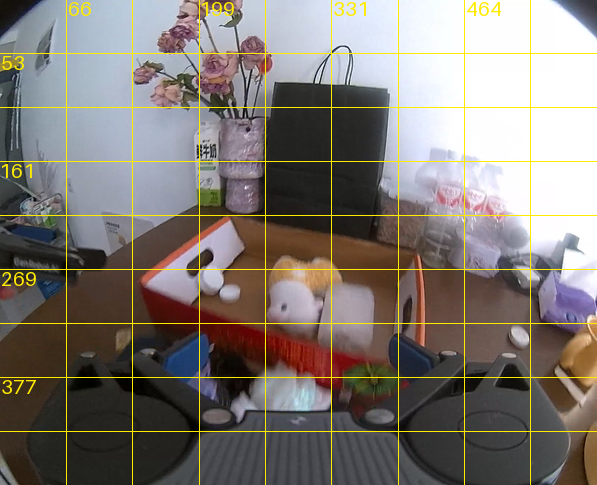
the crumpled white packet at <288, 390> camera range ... 22 centimeters
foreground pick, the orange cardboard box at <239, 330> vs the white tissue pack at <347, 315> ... the orange cardboard box
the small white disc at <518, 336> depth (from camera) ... 33 centimeters
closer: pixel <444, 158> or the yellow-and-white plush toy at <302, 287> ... the yellow-and-white plush toy at <302, 287>
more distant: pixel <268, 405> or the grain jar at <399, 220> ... the grain jar at <399, 220>
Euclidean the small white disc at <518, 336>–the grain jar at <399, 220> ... 33 centimeters
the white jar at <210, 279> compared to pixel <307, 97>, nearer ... the white jar at <210, 279>
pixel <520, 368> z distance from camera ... 6 centimeters
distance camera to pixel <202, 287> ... 39 centimeters
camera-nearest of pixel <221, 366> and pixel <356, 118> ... pixel <221, 366>
